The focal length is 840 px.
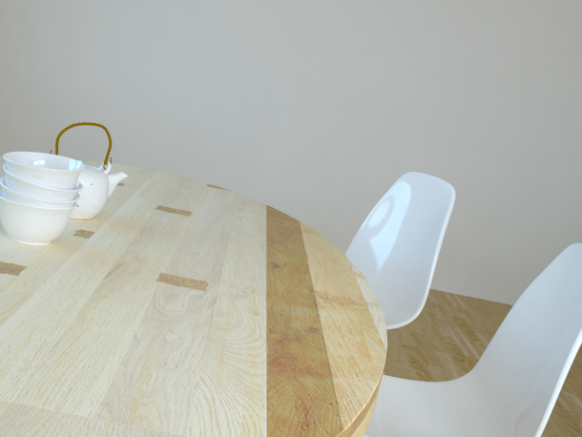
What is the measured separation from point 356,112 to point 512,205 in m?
1.10

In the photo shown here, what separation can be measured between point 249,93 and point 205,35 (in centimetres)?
43

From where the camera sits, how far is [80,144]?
4989mm

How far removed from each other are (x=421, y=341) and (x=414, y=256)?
155 centimetres

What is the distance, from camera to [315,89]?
16.3 ft

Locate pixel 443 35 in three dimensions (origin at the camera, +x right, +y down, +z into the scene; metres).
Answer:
(0.89, -1.07, 4.94)

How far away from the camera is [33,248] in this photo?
5.07 feet

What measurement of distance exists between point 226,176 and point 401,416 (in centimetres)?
329

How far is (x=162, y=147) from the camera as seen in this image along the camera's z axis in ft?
16.4

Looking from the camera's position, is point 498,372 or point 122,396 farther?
point 498,372

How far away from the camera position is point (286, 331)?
1.38 m

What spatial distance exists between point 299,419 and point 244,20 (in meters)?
4.09

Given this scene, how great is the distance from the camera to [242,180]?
5057 mm

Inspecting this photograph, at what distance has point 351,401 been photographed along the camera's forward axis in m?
1.15

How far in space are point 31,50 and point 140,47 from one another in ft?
2.13

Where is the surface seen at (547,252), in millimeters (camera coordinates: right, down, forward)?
(1548, 201, 5192)

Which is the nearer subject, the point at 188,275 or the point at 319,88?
the point at 188,275

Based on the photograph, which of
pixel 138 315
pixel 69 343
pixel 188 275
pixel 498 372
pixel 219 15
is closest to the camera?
pixel 69 343

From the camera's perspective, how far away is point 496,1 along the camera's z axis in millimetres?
4906

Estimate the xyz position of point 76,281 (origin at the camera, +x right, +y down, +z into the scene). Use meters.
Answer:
(-0.36, 0.11, 1.40)

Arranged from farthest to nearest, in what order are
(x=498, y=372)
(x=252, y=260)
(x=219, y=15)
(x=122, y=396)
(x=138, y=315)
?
1. (x=219, y=15)
2. (x=498, y=372)
3. (x=252, y=260)
4. (x=138, y=315)
5. (x=122, y=396)

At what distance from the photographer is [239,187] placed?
507 cm

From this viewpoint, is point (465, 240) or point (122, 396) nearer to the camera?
point (122, 396)
